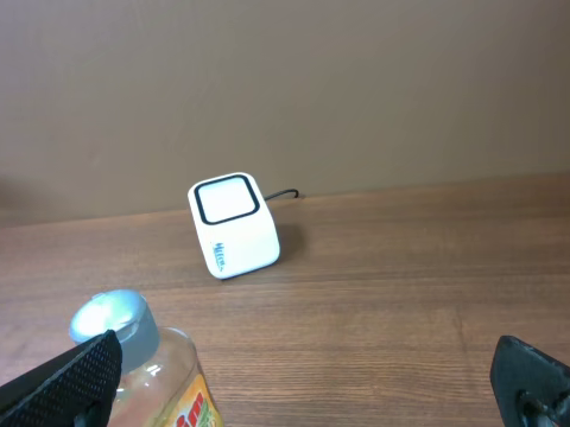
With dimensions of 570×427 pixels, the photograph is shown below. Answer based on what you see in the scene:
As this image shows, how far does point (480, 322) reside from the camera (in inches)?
12.93

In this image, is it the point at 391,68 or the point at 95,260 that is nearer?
the point at 391,68

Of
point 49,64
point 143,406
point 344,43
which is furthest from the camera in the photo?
point 49,64

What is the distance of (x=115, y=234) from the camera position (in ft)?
2.110

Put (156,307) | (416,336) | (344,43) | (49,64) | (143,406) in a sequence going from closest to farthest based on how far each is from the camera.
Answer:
(143,406)
(416,336)
(156,307)
(344,43)
(49,64)

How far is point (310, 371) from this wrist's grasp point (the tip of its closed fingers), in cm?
24.3

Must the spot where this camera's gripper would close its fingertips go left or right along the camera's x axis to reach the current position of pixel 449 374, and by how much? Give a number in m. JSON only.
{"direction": "right", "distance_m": 0.121}

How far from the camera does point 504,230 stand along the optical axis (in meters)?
0.444

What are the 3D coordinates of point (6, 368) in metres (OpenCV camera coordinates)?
(-0.276, 0.154, 0.396)

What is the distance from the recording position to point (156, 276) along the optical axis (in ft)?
1.644

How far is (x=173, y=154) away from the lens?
25.15 inches

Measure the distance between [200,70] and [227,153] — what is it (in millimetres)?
130

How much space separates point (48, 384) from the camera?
0.071 meters

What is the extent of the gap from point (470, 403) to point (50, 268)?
1.853 ft

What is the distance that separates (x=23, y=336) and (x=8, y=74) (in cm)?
42.2

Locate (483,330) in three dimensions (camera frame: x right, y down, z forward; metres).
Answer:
(0.170, 0.100, 0.319)

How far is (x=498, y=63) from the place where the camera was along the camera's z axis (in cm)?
49.6

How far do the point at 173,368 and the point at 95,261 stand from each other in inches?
17.60

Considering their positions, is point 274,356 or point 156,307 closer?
point 274,356

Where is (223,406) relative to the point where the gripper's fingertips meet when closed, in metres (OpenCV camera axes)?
(-0.053, 0.117, 0.210)

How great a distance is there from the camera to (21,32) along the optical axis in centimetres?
58.5

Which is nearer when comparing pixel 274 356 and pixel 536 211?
pixel 274 356

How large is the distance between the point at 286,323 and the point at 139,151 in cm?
41.8

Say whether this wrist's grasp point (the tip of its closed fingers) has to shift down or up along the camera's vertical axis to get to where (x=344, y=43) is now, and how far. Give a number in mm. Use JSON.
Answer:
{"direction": "up", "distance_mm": 266}

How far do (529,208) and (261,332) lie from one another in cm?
37.5

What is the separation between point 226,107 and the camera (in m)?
0.588

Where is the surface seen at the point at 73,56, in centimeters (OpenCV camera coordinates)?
(-31.6, -23.6, 59.0)
